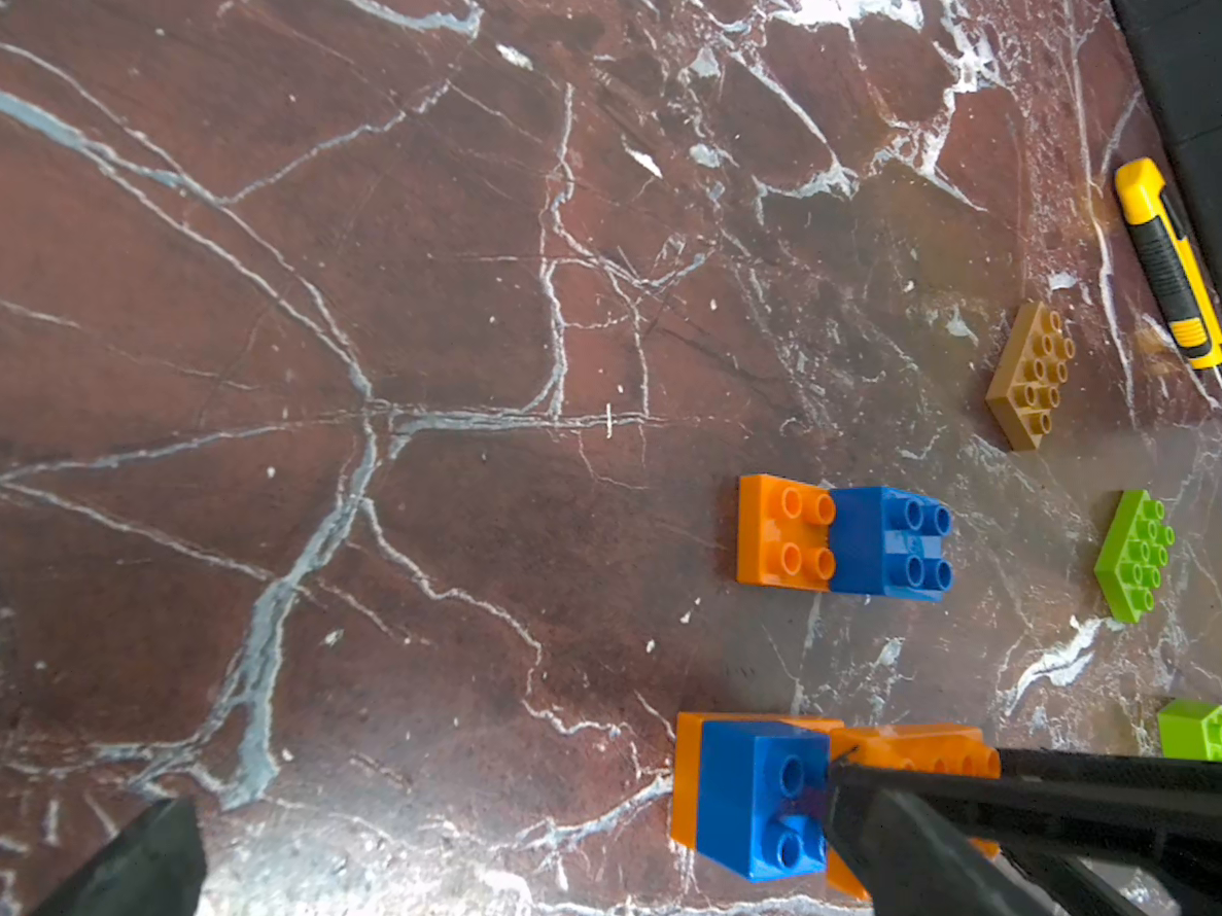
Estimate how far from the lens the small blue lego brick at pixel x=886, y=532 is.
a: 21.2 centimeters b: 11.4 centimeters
a
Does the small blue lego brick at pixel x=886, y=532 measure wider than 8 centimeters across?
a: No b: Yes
a
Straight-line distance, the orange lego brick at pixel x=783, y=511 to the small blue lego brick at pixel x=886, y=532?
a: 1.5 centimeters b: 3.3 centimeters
b
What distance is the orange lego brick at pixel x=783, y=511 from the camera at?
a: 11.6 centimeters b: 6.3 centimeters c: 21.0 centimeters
c
